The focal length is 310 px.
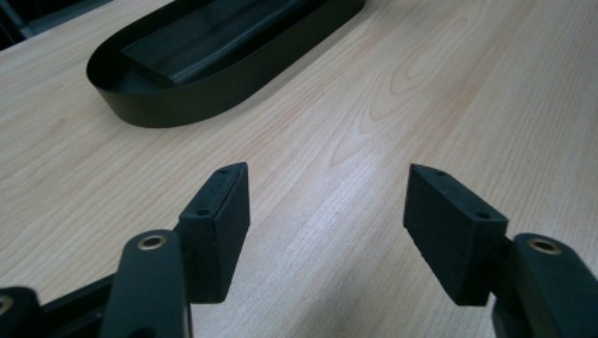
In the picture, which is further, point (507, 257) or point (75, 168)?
point (75, 168)

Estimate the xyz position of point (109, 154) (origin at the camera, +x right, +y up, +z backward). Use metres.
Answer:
(-0.136, 0.011, -0.217)

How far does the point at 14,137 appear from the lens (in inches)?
9.80

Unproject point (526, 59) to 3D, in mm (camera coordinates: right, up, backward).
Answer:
(163, 79, -217)

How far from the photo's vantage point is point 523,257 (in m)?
0.060

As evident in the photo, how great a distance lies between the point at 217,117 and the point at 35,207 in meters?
0.128

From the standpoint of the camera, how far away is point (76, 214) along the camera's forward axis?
18.4 cm

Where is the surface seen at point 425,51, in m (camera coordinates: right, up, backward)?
(0.100, 0.094, -0.243)

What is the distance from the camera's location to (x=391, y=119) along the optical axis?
19.9 cm

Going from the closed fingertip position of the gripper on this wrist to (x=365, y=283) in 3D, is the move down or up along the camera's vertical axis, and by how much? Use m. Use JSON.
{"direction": "down", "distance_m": 0.043}

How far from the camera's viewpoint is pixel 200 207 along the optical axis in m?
0.075

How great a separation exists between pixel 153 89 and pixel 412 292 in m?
0.249

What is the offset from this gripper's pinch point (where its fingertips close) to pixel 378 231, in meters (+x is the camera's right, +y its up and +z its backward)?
(0.029, -0.023, -0.035)

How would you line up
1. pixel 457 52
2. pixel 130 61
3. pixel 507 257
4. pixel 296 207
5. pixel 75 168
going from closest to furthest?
1. pixel 507 257
2. pixel 296 207
3. pixel 75 168
4. pixel 457 52
5. pixel 130 61

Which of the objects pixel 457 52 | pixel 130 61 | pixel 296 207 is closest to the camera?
pixel 296 207

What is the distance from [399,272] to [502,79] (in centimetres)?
16.0

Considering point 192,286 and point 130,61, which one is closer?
point 192,286

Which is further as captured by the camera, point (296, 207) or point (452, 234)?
point (296, 207)

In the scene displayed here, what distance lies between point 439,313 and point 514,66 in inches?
7.33

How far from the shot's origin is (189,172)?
0.194 m

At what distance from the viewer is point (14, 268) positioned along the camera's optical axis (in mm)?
165

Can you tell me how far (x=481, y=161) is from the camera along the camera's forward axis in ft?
0.545

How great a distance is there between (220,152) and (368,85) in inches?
4.62

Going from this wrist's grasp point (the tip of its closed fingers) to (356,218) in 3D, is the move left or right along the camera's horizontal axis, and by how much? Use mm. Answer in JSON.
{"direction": "right", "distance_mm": 19}

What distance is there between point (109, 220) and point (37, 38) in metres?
0.368

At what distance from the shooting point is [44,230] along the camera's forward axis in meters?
0.179

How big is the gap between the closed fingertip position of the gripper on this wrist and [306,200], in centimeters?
5.4
